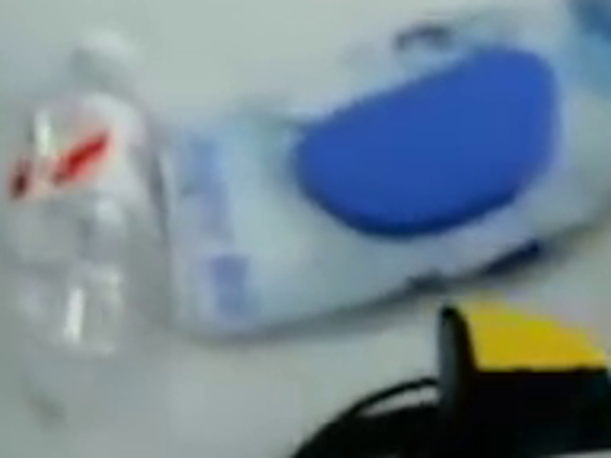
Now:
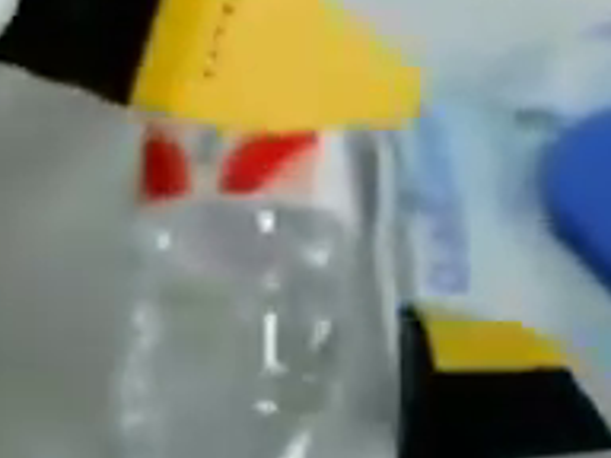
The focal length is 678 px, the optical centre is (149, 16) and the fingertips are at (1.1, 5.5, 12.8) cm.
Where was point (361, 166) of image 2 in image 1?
[148, 169]
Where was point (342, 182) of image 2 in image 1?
[133, 180]
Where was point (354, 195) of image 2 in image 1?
[142, 186]
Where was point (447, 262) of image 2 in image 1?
[214, 227]
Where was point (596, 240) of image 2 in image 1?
[333, 195]
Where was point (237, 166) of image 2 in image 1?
[59, 172]
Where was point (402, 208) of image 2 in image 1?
[183, 193]
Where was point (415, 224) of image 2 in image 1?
[190, 204]
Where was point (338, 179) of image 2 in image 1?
[130, 177]
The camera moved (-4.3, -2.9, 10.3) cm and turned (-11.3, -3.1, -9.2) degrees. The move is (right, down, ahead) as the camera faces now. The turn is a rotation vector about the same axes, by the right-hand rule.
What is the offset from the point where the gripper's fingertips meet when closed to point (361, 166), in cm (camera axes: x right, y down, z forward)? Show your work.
Match in image 1: (148, 169)
Lens distortion: large, but it has little effect on this depth
Corrected for the turn = (148, 169) rotated by (11.3, 3.1, 9.2) degrees = (171, 34)
Parallax in x = 171 - 361 = -190 px
Pixels from centre = 171 - 149 = 22 px
Depth = (focal length * move right - pixels from centre * move ahead) / parallax = (678 * (-4.3) - 22 * 10.3) / (-190) = (-2915.4 - 226.6) / (-190) = -3142 / (-190) = 16.5 cm
Right of the camera ~ 5.5 cm
Down from the camera ~ 3.9 cm
From the fingertips = (right, down, depth) - fingertips = (5.5, 3.9, 16.5) - (1.1, 5.5, 12.8) = (4.4, -1.6, 3.7) cm
Between the fingers? no
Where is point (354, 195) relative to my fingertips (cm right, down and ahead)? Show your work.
Match in image 1: (142, 186)
Lens distortion: large, but it has little effect on this depth
Corrected for the turn = (142, 186) rotated by (11.3, 3.1, 9.2) degrees = (163, 49)
Parallax in x = 163 - 354 = -191 px
Pixels from centre = 163 - 149 = 14 px
Depth = (focal length * move right - pixels from centre * move ahead) / parallax = (678 * (-4.3) - 14 * 10.3) / (-191) = (-2915.4 - 144.2) / (-191) = -3059.6 / (-191) = 16.0 cm
Right of the camera ~ 5.1 cm
Down from the camera ~ 4.5 cm
From the fingertips = (right, down, depth) - fingertips = (5.1, 4.5, 16.0) - (1.1, 5.5, 12.8) = (4.0, -1.0, 3.2) cm
Between the fingers? no
